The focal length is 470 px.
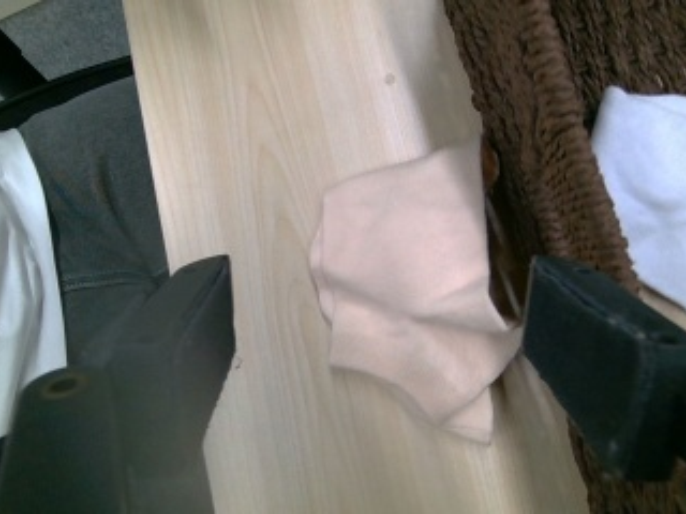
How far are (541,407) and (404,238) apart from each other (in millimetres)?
107

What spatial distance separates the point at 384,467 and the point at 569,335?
0.177 meters

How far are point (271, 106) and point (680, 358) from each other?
248 millimetres

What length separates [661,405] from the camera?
0.217ft

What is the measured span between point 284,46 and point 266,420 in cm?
21.5

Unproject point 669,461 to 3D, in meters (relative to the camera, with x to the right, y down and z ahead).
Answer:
(0.048, 0.030, 0.069)

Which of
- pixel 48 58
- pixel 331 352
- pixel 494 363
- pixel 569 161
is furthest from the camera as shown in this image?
pixel 48 58

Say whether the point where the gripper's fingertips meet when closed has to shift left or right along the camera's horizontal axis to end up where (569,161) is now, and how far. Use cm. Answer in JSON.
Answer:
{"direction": "right", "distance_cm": 5.9}

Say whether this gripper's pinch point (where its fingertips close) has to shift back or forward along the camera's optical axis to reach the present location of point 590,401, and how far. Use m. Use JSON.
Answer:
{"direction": "back", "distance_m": 0.034}

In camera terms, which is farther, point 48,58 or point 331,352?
point 48,58

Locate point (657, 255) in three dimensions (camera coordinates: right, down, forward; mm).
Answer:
(141, -1, 210)

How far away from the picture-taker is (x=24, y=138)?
375 millimetres

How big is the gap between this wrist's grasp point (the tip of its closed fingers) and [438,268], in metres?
0.100

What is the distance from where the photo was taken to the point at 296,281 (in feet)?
0.837

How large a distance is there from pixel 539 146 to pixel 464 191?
5.5cm

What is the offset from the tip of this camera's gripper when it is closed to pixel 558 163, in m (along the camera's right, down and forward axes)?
(0.059, -0.035, 0.031)

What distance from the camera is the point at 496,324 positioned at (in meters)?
0.192

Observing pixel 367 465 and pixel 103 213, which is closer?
pixel 367 465

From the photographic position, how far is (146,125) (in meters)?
0.283

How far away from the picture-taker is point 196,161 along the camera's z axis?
27.5 centimetres

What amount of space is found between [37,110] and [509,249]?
1.669 feet

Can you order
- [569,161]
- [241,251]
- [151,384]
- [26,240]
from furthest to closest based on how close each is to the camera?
[26,240], [241,251], [569,161], [151,384]

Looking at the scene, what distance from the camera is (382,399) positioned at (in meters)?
0.239

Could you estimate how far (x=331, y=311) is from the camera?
244 millimetres

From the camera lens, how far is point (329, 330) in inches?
9.77

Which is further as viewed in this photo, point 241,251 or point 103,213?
point 103,213

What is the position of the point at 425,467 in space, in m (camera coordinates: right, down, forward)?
(0.041, 0.105, 0.231)
